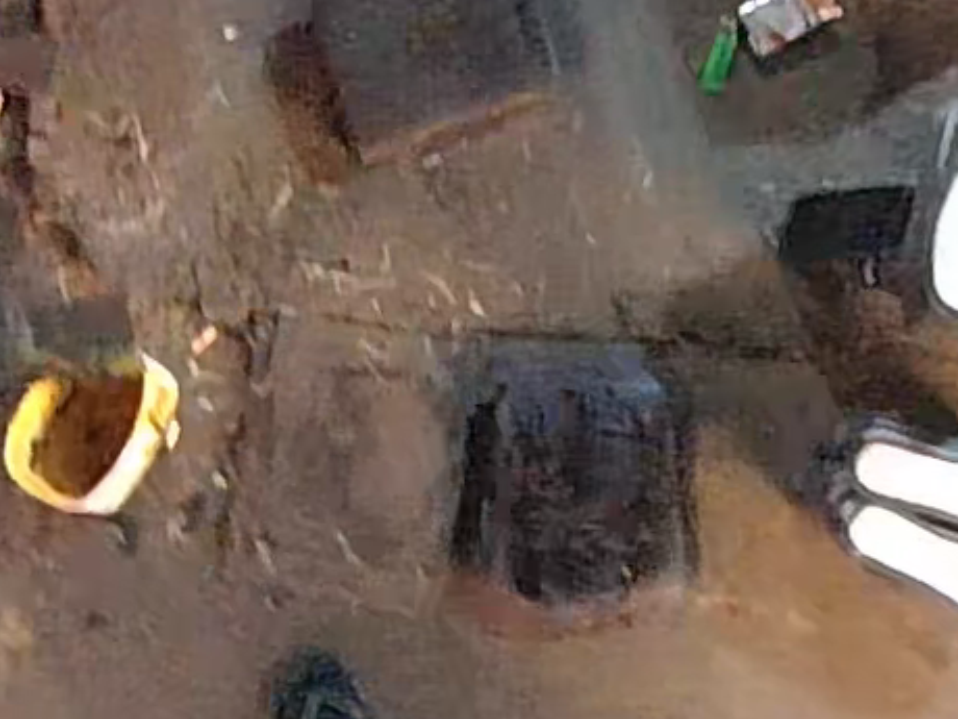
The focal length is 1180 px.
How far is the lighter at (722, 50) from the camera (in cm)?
138.7
